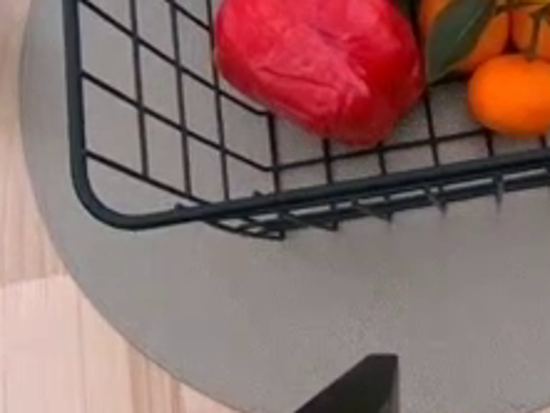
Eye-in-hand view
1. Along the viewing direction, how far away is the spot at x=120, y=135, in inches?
16.6 inches.
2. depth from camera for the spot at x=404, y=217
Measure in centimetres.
37.0 centimetres.
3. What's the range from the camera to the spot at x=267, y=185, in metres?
0.394 metres.
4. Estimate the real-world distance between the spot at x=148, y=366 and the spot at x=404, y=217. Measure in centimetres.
13.8 centimetres.
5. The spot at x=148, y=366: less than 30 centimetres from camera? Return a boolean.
False
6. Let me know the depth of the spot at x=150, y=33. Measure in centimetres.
43.2 centimetres.
